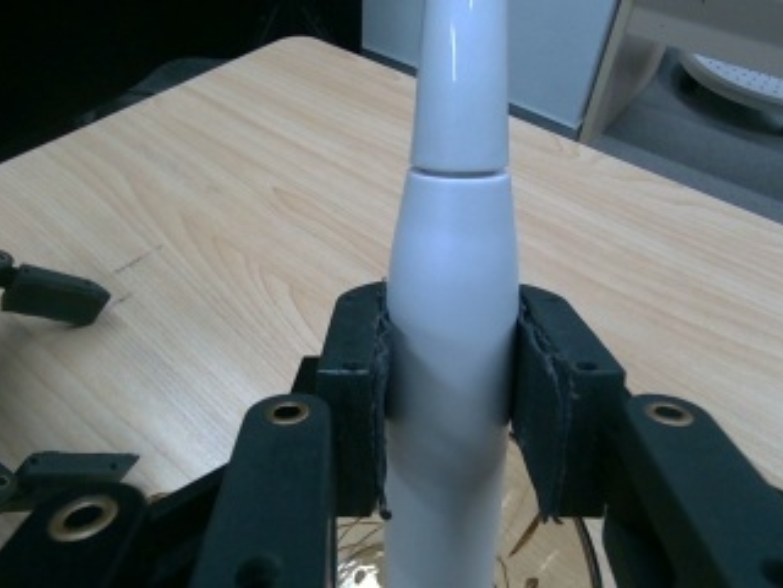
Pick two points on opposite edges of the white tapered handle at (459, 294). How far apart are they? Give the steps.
Physical size ~ 2.3 cm
Edge pixels: (387, 293), (517, 295)
Size in the image = sqrt((517 - 387)**2 + (295 - 293)**2) = 130 px
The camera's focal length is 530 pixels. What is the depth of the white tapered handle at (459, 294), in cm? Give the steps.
Distance = focal length * physical size / size in the image = 530 * 2.3 / 130 = 9.4 cm
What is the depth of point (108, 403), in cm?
23.7
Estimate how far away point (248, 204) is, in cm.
32.8
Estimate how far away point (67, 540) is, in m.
0.053
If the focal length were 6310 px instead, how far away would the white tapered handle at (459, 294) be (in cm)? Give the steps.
Distance = focal length * physical size / size in the image = 6310 * 2.3 / 130 = 111.6 cm
